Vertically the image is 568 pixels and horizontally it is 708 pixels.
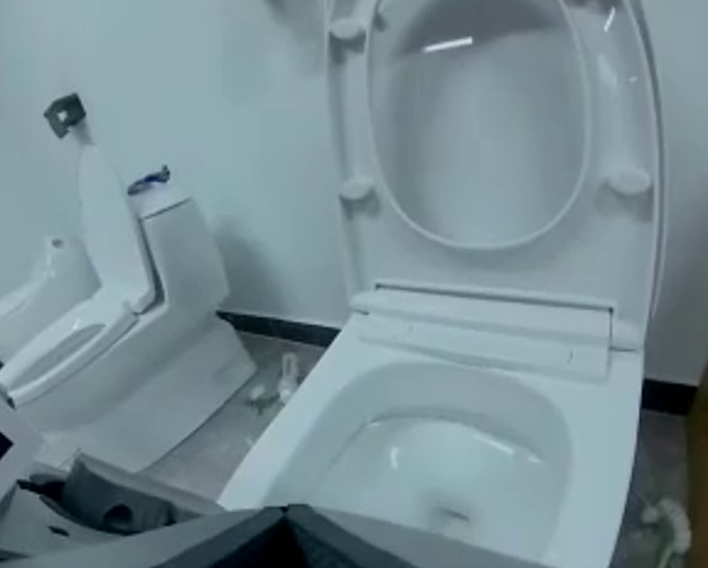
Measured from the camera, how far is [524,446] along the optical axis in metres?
0.43

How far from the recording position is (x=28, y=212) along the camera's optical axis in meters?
1.81

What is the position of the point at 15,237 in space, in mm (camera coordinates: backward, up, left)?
(-1760, 358, 2087)

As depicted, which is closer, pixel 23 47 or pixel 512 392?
pixel 512 392

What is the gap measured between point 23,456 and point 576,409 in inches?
16.58

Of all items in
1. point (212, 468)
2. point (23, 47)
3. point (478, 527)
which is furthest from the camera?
point (23, 47)

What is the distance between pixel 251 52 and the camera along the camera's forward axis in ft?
2.61

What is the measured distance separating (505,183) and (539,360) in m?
0.21

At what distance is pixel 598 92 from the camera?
1.028ft

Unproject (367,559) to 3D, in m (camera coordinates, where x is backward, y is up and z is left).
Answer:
(-0.069, -0.060, -0.005)

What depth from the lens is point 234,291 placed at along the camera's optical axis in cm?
132.2

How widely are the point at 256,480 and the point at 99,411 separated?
721 millimetres

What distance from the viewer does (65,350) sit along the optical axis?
2.685 ft

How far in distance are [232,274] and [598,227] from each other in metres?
1.13

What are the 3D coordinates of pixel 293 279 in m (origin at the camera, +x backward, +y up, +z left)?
(-1.134, 0.017, 0.184)

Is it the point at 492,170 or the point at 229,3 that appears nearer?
the point at 492,170

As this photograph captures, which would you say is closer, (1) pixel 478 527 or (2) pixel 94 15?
(1) pixel 478 527

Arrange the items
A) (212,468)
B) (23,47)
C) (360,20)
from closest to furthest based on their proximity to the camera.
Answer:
1. (360,20)
2. (212,468)
3. (23,47)

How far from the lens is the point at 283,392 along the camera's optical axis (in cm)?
101.5

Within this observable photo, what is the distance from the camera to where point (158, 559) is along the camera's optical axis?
0.205 feet

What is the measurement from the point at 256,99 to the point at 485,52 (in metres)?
0.63

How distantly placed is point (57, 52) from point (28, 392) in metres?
1.35

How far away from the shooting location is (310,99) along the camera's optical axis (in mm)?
799
